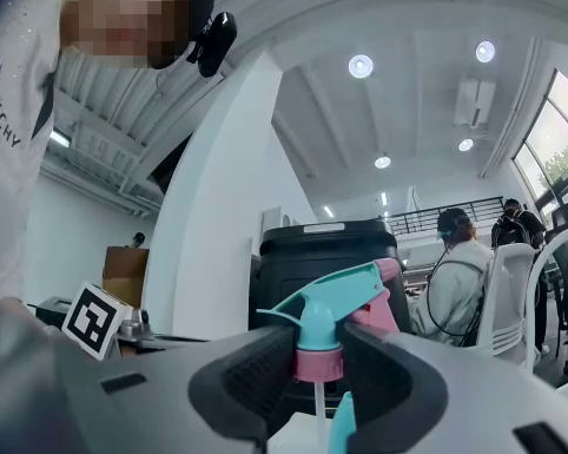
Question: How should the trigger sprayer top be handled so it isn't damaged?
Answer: Grip it gently around the collar, and avoid squeezing the trigger or bending the thin tube.

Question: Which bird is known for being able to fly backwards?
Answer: The hummingbird is known for being able to fly backwards.

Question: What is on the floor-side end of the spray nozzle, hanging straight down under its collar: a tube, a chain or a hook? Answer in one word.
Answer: Tube

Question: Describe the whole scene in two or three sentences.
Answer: A gripper with dark jaws holds a teal and pink spray bottle trigger head in a bright, white-walled indoor space with high ceilings and round lights. A large black bin stands behind it, and a cube with a black-and-white marker pattern is on the left. Someone is close to the camera at the upper left, and other people are in the background on the right near white chairs and a large window.

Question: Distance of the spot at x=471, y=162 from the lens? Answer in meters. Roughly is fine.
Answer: The distance from the camera to the spot at x=471, y=162 is 3.5 meters.

